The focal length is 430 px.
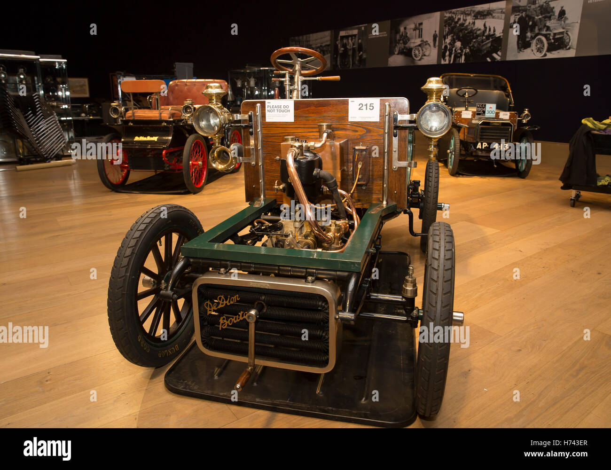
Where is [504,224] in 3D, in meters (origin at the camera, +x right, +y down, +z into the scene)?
(1.83, -0.10, 3.93)

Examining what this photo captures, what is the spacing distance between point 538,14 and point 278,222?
257 inches

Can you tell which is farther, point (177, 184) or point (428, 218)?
point (177, 184)

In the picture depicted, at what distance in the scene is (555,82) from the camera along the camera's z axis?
659cm

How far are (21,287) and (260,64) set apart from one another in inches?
308

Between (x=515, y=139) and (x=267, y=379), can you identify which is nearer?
(x=267, y=379)

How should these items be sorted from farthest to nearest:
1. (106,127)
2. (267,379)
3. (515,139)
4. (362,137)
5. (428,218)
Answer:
(106,127) → (515,139) → (428,218) → (362,137) → (267,379)

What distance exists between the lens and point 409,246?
3.42m

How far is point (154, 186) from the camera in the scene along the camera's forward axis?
220 inches

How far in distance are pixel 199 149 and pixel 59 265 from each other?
2.71 meters

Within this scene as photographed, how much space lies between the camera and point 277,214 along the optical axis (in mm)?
2451

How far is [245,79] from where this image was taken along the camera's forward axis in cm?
806

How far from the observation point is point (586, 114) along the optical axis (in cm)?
646

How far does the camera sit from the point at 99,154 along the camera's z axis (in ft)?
16.7

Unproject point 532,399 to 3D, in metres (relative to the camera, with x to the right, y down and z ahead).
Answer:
(0.90, 0.65, 1.70)

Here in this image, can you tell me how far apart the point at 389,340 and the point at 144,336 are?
1109 mm

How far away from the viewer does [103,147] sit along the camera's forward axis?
5113 millimetres

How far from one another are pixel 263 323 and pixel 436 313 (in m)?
0.64

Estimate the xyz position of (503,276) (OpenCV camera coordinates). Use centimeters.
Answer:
(131, 27, 282)

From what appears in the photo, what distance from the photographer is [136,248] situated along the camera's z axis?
1.70 m

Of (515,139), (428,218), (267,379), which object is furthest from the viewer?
(515,139)

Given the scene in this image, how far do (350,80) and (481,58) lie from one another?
3225mm
